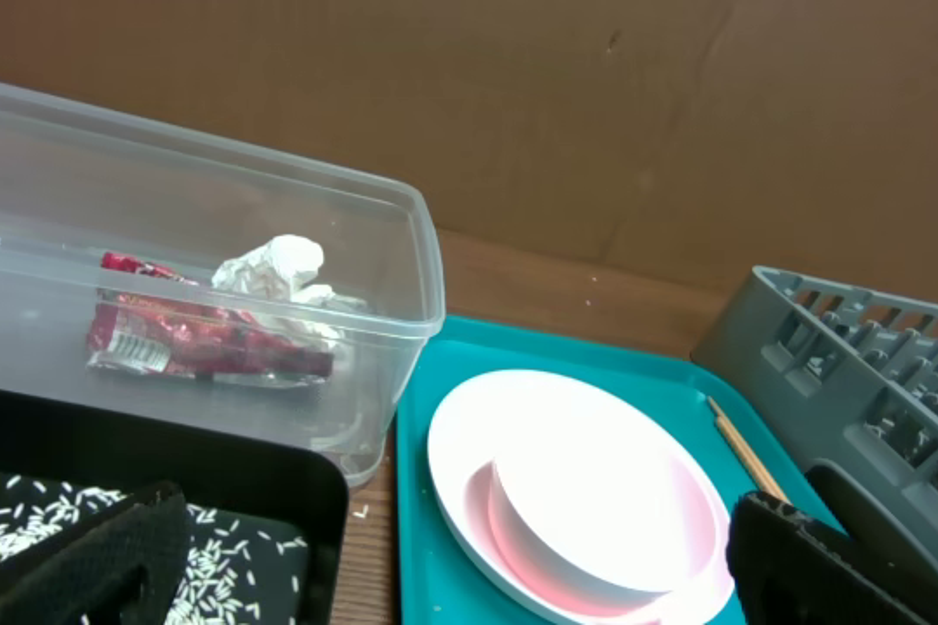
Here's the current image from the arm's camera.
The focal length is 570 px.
Operator: How long is the red wrapper at x=169, y=337 in reality?
[a] 14.5 cm [b] 9.8 cm [c] 21.5 cm
Robot: [b] 9.8 cm
Operator: Quick one: depth of the red wrapper at x=169, y=337?
[a] 188.0 cm [b] 23.5 cm [c] 94.0 cm [d] 47.0 cm
Robot: [b] 23.5 cm
Operator: How much is the distance from the teal plastic tray at x=450, y=596 to the red wrapper at x=169, y=337?
[a] 9.9 cm [b] 17.3 cm
Robot: [b] 17.3 cm
